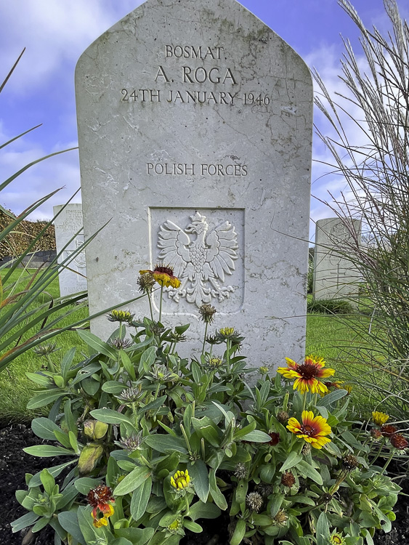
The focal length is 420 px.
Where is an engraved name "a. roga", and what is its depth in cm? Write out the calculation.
Pixel: (200, 75)
Edge pixels: (156, 74), (233, 75)
Apparent size = sqrt((233 - 156)^2 + (75 - 74)^2) = 77 px
Actual size ≈ 12.9 cm
Distance from the camera = focal length * actual size / apparent size = 420 * 12.9 / 77 = 70.4 cm
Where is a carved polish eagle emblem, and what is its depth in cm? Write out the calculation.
Pixel: (199, 258)
Edge pixels: (190, 216), (219, 301)
Apparent size = sqrt((219 - 190)^2 + (301 - 216)^2) = 90 px
Actual size ≈ 16.1 cm
Distance from the camera = focal length * actual size / apparent size = 420 * 16.1 / 90 = 75.1 cm
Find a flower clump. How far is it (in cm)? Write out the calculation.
Pixel: (307, 374)
Edge pixels: (277, 368), (333, 374)
Apparent size = sqrt((333 - 277)^2 + (374 - 368)^2) = 56 px
Actual size ≈ 6.6 cm
Distance from the camera = focal length * actual size / apparent size = 420 * 6.6 / 56 = 49.5 cm
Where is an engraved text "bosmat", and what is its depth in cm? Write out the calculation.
Pixel: (192, 51)
Edge pixels: (165, 51), (219, 53)
Apparent size = sqrt((219 - 165)^2 + (53 - 51)^2) = 54 px
Actual size ≈ 9.0 cm
Distance from the camera = focal length * actual size / apparent size = 420 * 9.0 / 54 = 70.0 cm
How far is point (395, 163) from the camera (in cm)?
70.2
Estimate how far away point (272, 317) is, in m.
0.76
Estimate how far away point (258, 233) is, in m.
0.74
